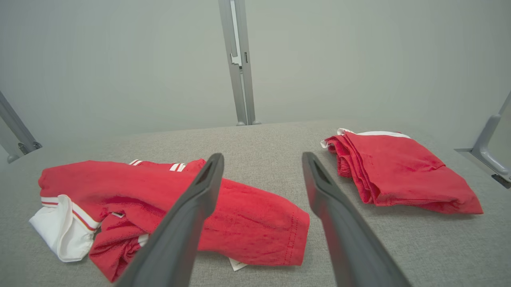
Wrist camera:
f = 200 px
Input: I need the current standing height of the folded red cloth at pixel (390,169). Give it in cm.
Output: About 5 centimeters.
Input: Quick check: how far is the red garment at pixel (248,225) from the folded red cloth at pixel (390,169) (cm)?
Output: About 22 centimeters.
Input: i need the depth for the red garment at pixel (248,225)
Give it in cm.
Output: About 21 centimeters.
